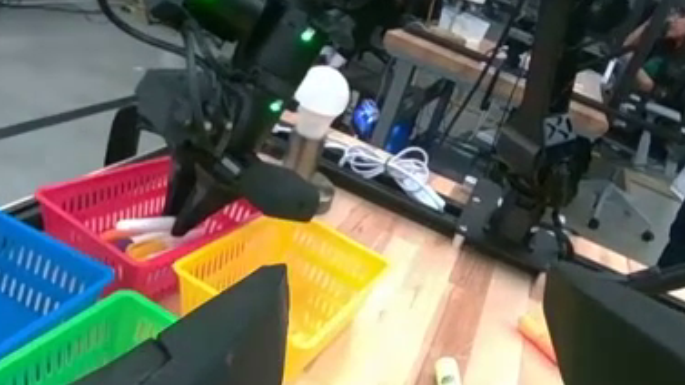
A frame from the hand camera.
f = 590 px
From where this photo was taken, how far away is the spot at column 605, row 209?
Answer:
348.5 centimeters
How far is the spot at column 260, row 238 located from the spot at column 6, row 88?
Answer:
274.3 centimeters
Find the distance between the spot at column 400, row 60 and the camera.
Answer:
210.8 centimeters
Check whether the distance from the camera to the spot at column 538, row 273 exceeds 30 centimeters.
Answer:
Yes
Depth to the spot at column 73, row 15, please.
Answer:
403.7 centimeters
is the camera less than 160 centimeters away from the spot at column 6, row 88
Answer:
No
